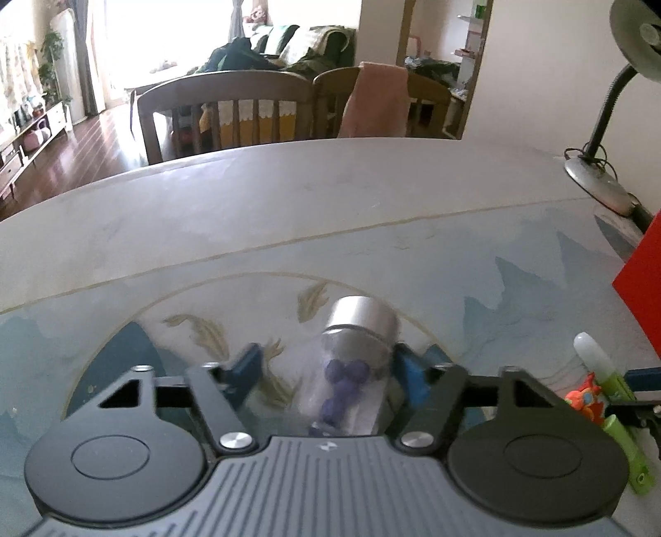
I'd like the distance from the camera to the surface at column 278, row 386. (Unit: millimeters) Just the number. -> 152
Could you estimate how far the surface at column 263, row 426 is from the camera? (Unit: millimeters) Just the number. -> 135
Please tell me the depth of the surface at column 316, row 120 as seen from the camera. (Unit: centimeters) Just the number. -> 75.3
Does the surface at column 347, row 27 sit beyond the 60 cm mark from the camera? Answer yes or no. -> yes
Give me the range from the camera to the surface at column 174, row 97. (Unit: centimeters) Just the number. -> 58.7
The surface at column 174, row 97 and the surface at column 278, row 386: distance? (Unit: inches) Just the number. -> 29.5
